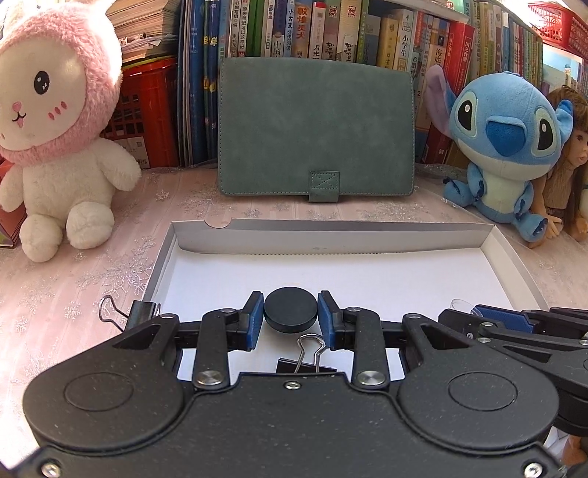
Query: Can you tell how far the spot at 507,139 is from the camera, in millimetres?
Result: about 205 millimetres
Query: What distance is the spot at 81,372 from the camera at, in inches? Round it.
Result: about 2 inches
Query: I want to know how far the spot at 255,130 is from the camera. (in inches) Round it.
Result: about 10 inches
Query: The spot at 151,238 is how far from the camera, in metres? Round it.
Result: about 0.23 metres
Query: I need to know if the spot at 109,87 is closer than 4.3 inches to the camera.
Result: no
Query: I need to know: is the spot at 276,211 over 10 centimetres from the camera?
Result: yes
